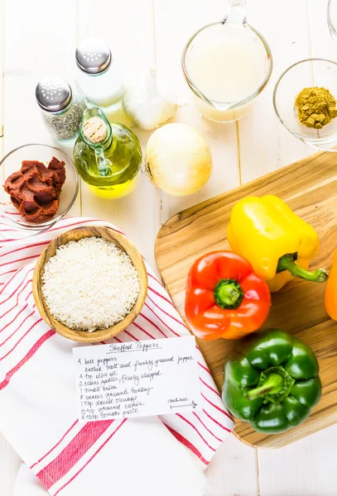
To grasp the wooden bowl at (x=76, y=237), what opening width is needed? [millimetres] -> 117mm.
wondering how long the handwritten recipe card at (x=137, y=379) is
[millimetres] -> 126mm.
Could you tell me how long the yellow bell pepper at (x=274, y=240) is in the real world? [millimetres] -> 116mm.
Give your best guess for how wide the red bell pepper at (x=225, y=297) is. [millimetres] -> 84mm.
What's the grasp width for the glass bottle at (x=107, y=155)? [millimetres] -> 69mm.
For a 200mm opening, is the green bell pepper at (x=272, y=381) narrow enough? -> Yes.
